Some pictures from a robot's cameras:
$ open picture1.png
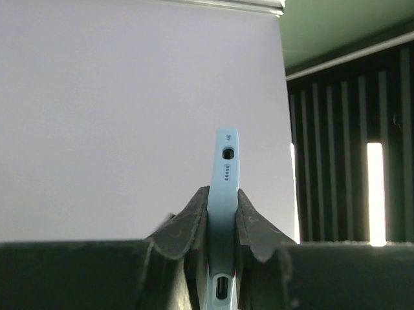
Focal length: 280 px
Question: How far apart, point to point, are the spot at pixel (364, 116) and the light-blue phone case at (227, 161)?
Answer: 2116 millimetres

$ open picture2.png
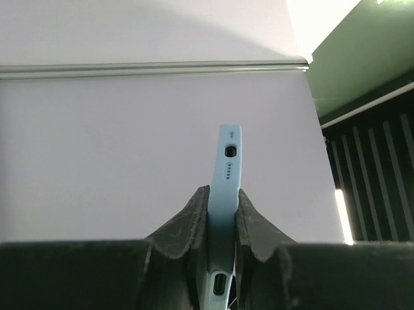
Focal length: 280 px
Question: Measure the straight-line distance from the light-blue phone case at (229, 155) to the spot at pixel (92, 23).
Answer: 621 millimetres

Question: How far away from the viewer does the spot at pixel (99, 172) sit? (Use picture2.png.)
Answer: 770 millimetres

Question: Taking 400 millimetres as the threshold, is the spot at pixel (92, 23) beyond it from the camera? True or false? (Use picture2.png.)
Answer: True

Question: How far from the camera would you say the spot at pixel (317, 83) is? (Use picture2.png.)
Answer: 1664 millimetres

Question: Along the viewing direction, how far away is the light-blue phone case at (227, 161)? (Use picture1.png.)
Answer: 133 millimetres

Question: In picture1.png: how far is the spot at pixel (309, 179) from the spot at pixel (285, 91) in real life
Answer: 1817 millimetres

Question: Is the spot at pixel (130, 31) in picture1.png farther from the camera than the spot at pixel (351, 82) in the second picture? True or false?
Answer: False

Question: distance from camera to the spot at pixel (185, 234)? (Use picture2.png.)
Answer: 84 millimetres

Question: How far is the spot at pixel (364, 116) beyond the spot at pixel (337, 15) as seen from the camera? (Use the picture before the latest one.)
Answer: 500 millimetres

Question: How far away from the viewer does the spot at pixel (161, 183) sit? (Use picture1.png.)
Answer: 776 millimetres

